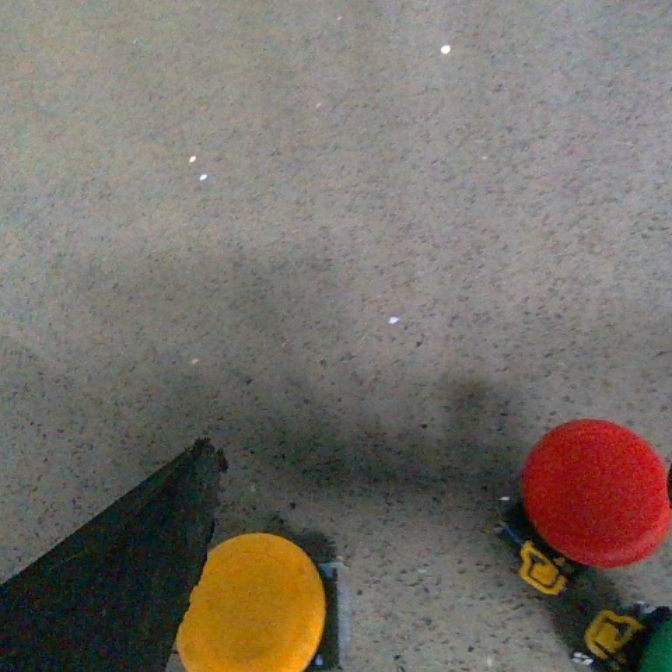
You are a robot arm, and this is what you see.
shift to point the gripper at the yellow button @ [252, 606]: Left by 43 mm / down by 54 mm.
distance from camera to the yellow button @ [252, 606]: 136 mm.
